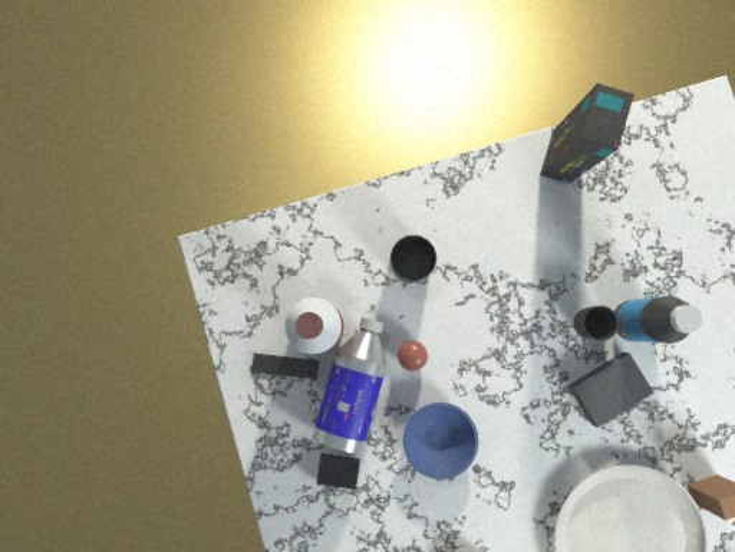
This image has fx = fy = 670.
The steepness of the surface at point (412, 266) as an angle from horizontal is 0 degrees.
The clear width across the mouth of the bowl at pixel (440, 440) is 3.5 inches.
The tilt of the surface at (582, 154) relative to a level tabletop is 90 degrees.
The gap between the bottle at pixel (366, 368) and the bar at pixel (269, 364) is 0.9 inches.
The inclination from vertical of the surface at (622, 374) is 90 degrees.
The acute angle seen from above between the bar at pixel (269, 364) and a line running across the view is 6 degrees.
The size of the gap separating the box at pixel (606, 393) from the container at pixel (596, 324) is 1.3 inches.
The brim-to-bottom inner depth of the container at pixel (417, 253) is 2.1 inches.
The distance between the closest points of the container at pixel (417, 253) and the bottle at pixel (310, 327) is 3.4 inches.
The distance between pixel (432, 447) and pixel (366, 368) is 6.0 inches.
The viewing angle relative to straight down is 5 degrees.
